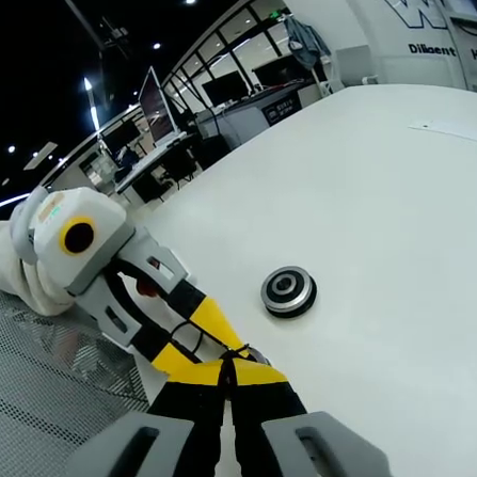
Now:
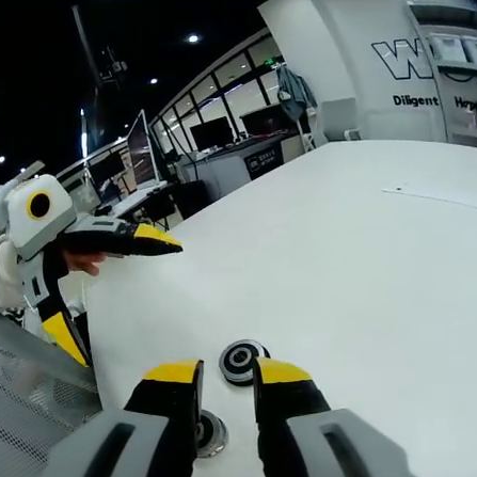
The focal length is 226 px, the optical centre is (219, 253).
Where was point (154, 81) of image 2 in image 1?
[157, 46]
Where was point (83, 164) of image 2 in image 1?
[97, 137]
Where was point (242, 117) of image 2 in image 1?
[255, 70]
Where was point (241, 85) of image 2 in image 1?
[249, 40]
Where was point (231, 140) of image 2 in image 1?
[245, 93]
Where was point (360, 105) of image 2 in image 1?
[374, 52]
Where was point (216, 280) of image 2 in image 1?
[248, 215]
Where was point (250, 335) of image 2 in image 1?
[294, 263]
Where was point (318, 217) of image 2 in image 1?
[347, 150]
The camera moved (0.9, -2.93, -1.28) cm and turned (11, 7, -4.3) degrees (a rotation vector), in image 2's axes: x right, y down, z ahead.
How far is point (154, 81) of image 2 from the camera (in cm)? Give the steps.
Match in image 1: (157, 46)
Lens distortion: too large to triangulate
Depth ≈ 290.1 cm
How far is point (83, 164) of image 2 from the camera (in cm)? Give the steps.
Match in image 1: (97, 137)
Lens distortion: too large to triangulate
Depth ≈ 402.8 cm
